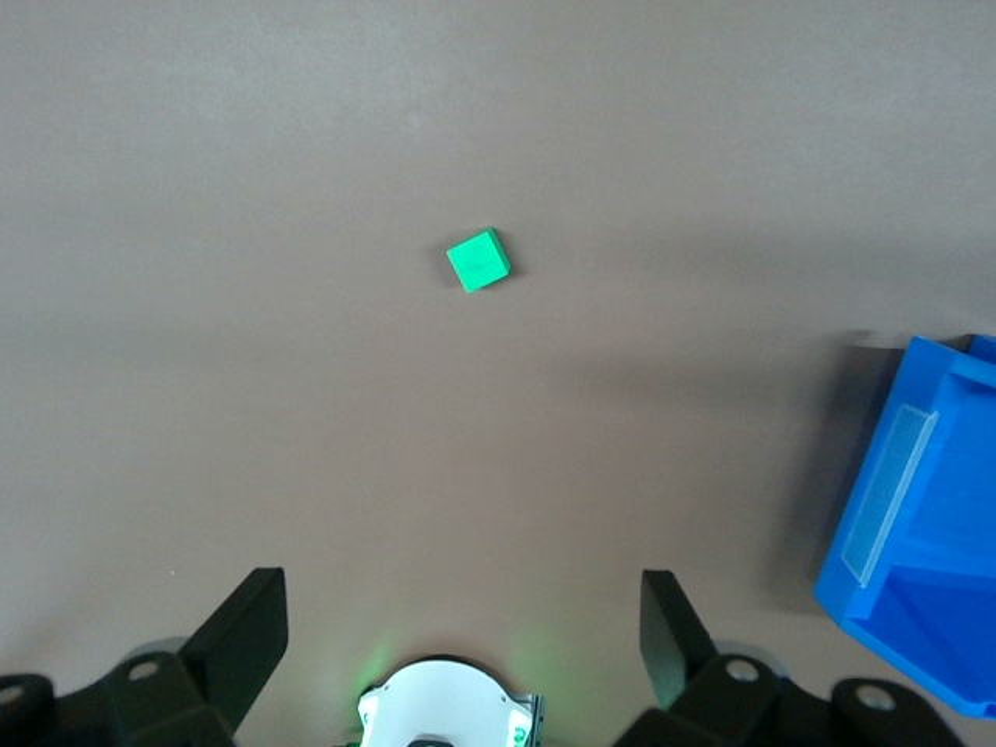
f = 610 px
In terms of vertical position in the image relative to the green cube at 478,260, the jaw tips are further down.
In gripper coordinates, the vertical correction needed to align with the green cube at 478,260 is 0.125 metres up.
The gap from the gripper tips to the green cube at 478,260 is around 0.318 metres.
